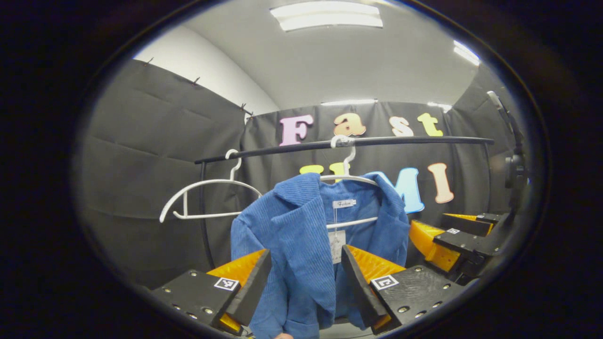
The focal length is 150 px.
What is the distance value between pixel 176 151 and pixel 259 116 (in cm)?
88.4

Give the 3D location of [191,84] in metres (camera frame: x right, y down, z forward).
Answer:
(-0.919, -0.817, 0.792)

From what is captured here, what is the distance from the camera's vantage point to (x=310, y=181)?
0.23 metres

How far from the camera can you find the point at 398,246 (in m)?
0.23

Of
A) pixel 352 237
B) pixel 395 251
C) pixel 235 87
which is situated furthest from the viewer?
pixel 235 87

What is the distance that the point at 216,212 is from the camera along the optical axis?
931 millimetres

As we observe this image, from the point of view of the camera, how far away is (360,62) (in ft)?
5.16

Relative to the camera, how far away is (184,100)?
2.480 feet

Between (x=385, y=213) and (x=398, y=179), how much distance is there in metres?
0.63

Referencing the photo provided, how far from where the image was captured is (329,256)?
0.19 meters

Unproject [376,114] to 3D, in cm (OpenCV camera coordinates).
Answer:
(57.3, -49.3, 97.8)

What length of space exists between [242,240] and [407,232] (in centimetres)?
30.1

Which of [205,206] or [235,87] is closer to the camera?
[205,206]

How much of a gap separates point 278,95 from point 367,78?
1736 mm

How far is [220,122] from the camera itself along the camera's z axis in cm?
109.3

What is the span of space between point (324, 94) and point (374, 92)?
3.160 feet

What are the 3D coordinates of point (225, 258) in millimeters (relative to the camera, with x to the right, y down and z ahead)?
(-573, 741, 845)

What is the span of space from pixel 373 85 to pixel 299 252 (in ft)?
9.44

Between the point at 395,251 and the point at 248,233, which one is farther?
the point at 395,251

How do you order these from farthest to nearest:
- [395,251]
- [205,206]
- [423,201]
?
1. [205,206]
2. [423,201]
3. [395,251]

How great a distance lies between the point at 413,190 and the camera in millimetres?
677

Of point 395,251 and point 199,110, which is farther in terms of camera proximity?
point 199,110

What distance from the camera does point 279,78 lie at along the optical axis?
2143 millimetres
